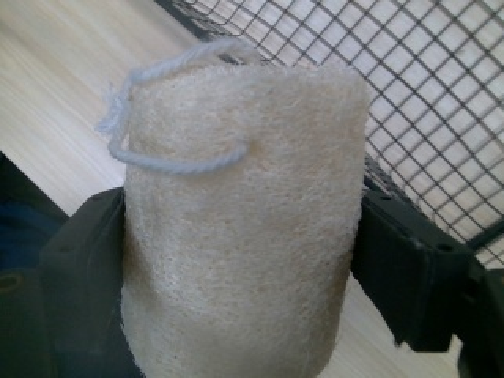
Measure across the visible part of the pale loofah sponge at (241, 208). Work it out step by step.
Real size: about 5.6 cm
Edge pixels: (126, 208), (359, 208)
Apparent size = 359 - 126 = 233 px
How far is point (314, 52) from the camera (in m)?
0.216
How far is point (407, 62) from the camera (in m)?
0.201
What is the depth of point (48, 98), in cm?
28.9
